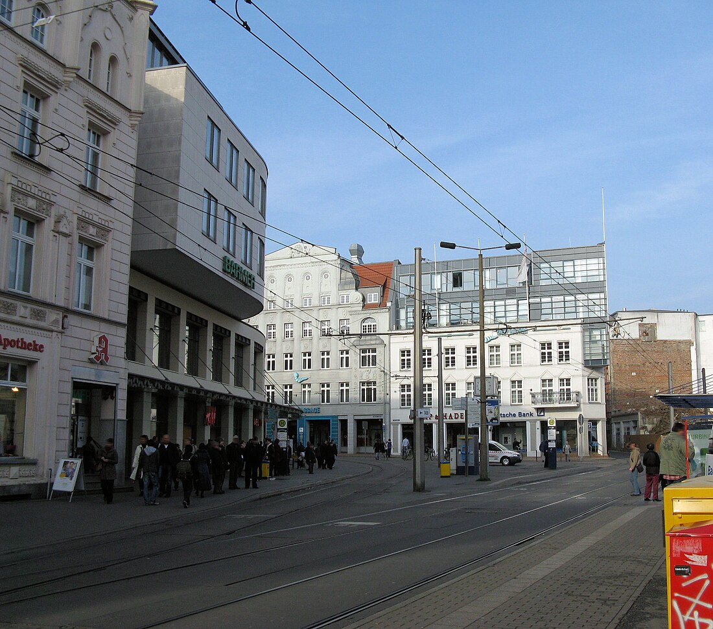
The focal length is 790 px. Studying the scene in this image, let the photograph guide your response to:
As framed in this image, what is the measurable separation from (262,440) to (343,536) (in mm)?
31329

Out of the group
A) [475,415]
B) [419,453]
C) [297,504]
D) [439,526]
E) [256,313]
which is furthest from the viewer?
[256,313]

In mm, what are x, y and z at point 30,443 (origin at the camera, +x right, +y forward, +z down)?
(-8691, 21125, 3435)

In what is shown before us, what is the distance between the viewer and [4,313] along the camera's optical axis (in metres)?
20.1

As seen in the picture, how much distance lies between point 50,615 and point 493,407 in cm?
2703

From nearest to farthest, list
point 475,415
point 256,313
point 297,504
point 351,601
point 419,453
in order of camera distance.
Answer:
1. point 351,601
2. point 297,504
3. point 419,453
4. point 475,415
5. point 256,313

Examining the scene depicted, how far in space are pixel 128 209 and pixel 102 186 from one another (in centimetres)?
127

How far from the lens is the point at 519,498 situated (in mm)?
21938

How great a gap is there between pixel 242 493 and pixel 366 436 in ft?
156

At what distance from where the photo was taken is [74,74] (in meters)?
22.8

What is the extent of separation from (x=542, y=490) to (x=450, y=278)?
47487mm

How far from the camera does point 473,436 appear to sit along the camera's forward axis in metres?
34.7

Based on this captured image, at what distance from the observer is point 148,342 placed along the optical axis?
102 feet

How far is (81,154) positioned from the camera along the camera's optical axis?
2344cm

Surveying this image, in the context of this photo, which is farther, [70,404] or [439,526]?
[70,404]

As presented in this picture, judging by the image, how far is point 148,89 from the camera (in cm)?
2886

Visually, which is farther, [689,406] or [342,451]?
[342,451]

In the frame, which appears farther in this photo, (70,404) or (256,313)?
(256,313)

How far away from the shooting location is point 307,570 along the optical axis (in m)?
10.1

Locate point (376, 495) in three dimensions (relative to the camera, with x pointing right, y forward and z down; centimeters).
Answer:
(59, 2384, 545)

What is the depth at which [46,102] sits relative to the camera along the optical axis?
22.1 m

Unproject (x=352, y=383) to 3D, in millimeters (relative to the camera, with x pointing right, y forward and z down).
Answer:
(-377, 70938, 6202)

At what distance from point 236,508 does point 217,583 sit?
36.4ft
